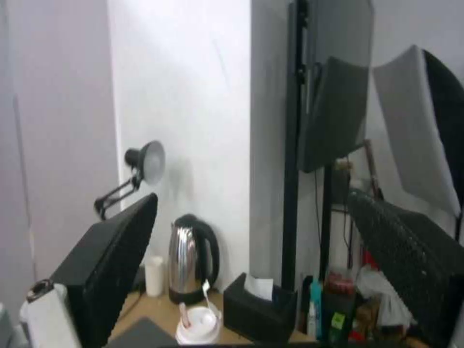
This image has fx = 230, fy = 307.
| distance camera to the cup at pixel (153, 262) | 90.7 cm. |
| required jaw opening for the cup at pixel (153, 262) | 6.8 cm. |
